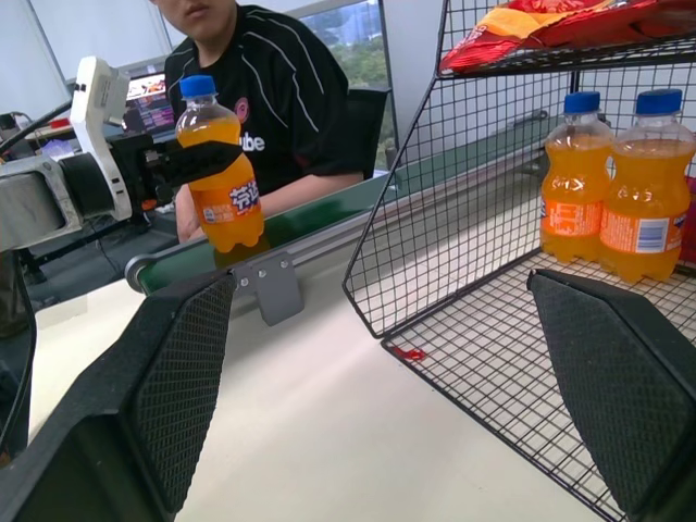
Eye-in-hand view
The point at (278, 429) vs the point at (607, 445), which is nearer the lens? the point at (607, 445)
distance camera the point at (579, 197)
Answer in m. 0.396 metres
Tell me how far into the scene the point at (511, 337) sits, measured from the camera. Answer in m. 0.350 metres
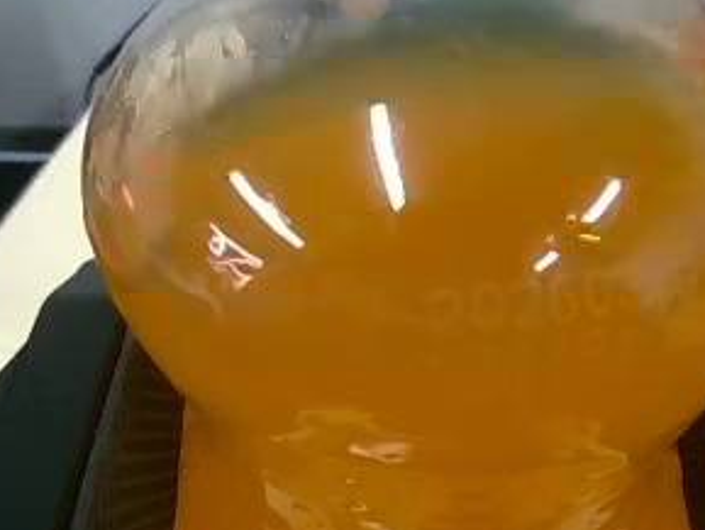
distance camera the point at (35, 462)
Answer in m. 0.063 metres
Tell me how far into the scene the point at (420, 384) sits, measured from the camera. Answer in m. 0.064 metres
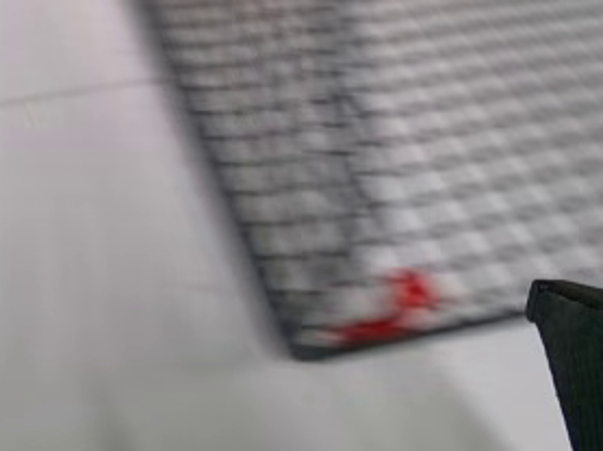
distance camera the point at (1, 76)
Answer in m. 0.272 metres
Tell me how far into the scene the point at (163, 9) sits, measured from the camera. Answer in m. 0.306 metres
